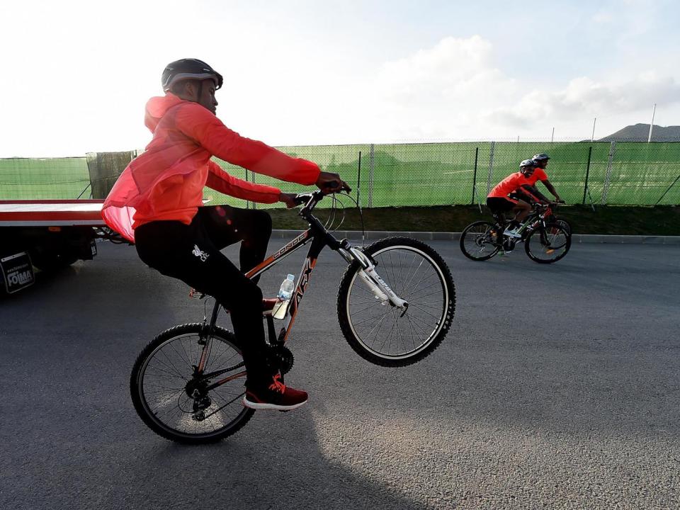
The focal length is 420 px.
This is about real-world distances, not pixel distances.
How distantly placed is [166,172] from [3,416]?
88.4 inches

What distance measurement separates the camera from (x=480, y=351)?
3926 millimetres

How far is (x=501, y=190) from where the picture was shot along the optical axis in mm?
8727

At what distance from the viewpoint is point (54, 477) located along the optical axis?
7.49ft

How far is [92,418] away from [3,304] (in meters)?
3.69

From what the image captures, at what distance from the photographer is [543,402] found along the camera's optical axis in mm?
3023

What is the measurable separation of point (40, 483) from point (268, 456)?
3.95 feet

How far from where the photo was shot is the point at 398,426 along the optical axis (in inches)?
107

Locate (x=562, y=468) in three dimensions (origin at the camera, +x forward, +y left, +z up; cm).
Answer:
(233, -124, -119)

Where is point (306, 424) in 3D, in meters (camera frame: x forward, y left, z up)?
(2.76, 0.22, -1.12)

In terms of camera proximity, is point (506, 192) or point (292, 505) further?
point (506, 192)

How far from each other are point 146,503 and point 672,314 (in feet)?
19.1

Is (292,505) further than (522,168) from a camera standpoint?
No

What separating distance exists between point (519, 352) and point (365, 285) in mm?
2059

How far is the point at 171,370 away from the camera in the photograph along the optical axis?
8.68 ft

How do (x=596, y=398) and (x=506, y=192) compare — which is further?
(x=506, y=192)

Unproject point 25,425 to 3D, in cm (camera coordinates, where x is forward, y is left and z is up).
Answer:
(276, 207, -112)

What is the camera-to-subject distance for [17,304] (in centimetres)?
536

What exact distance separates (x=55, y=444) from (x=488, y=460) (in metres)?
2.60

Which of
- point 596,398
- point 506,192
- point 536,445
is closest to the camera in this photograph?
point 536,445

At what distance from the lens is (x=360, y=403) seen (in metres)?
3.01

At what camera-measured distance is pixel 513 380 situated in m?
3.38

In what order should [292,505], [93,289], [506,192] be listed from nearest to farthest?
[292,505]
[93,289]
[506,192]
